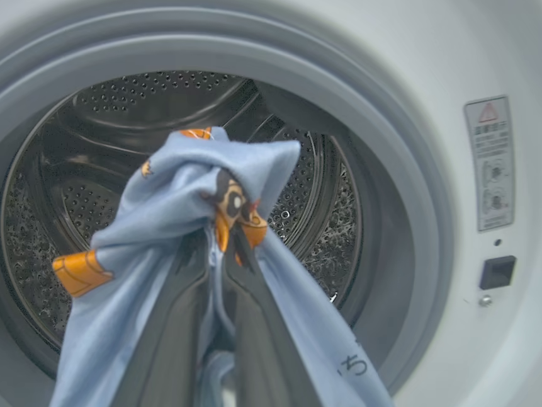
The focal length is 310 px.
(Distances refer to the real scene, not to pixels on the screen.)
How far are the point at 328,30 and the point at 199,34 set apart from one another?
5.7 cm

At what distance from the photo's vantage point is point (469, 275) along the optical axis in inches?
8.22

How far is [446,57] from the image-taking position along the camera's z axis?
15.6 centimetres

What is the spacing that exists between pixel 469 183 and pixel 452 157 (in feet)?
0.066

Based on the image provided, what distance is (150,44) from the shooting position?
0.423ft

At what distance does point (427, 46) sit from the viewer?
0.499 feet

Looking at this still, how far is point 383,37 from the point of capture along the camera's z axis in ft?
0.481

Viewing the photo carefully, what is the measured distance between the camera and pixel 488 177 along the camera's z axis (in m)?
0.186

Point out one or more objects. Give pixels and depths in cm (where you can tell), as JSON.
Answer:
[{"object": "blue clothes", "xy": [175, 208]}, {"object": "washing machine", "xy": [453, 50], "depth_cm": 15.5}]

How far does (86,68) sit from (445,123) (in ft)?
0.580

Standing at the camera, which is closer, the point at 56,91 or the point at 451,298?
the point at 56,91

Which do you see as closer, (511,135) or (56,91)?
(56,91)

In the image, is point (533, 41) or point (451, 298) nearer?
point (533, 41)

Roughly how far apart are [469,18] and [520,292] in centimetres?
17.3

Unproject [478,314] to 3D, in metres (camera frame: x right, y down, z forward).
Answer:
(0.134, 0.072, 0.222)

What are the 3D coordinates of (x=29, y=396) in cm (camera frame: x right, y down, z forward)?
(-18.0, 14.6, 20.8)

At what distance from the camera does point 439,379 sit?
0.785 ft

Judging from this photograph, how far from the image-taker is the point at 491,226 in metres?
0.198
